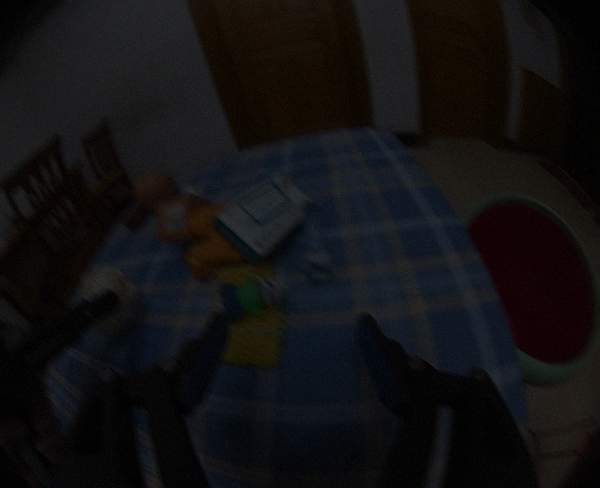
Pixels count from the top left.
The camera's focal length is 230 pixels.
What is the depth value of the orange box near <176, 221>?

about 20.1 cm

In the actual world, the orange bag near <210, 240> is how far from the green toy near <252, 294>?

about 6.8 cm

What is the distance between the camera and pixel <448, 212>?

about 19.3 cm

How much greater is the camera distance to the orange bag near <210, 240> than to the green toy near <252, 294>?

about 3.6 cm

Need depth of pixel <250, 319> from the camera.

about 15.4 cm

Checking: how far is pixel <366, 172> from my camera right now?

about 26.5 cm

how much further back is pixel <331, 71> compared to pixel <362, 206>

about 100.0 cm

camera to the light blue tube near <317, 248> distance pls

about 18.5 cm

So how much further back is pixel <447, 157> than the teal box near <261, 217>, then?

about 108.6 cm

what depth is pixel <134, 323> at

about 18.8 cm

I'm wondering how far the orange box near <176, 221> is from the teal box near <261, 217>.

about 8.9 cm

